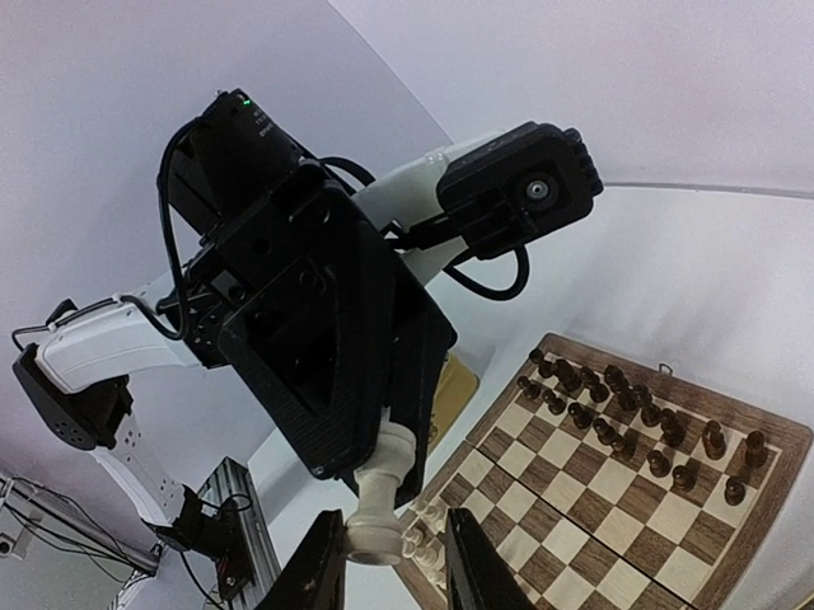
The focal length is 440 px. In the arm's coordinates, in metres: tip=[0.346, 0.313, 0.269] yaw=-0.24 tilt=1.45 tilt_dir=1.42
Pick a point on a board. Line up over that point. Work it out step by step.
Board: pixel (592, 533)
Going straight down, the gripper lands at: (395, 528)
Offset right in the picture ≈ -0.014 m (measured in the arm's xy plane; from this camera angle, the point appears right of the landing spot)
Offset up in the picture ≈ 0.079 m
Picture right, in the arm's axes = (cos(yaw), sin(yaw)) = (cos(-0.24), sin(-0.24)) = (0.971, -0.238)
Picture up, in the arm's axes = (-sin(yaw), cos(yaw)) = (0.238, 0.971)
Move = offset right * picture right + offset up * picture up = -0.014 * (0.971, -0.238) + 0.079 * (0.238, 0.971) = (0.005, 0.080) m
Goal = tip + move = (0.346, 0.313) + (0.005, 0.080) = (0.351, 0.393) m
Distance to move = sqrt(0.005^2 + 0.080^2) = 0.080 m
Lined up already (within 0.02 m)? 0.080 >= 0.02, so no
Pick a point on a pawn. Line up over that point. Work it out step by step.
Pawn: pixel (529, 388)
Going straight down, the gripper lands at: (395, 528)
Offset right in the picture ≈ -0.025 m (measured in the arm's xy plane; from this camera angle, the point appears right of the landing spot)
Offset up in the picture ≈ 0.234 m
Picture right, in the arm's axes = (cos(yaw), sin(yaw)) = (cos(-0.24), sin(-0.24)) = (0.971, -0.238)
Picture up, in the arm's axes = (-sin(yaw), cos(yaw)) = (0.238, 0.971)
Move = offset right * picture right + offset up * picture up = -0.025 * (0.971, -0.238) + 0.234 * (0.238, 0.971) = (0.031, 0.233) m
Goal = tip + move = (0.346, 0.313) + (0.031, 0.233) = (0.377, 0.546) m
Distance to move = sqrt(0.031^2 + 0.233^2) = 0.235 m
Lined up already (within 0.02 m)? 0.235 >= 0.02, so no
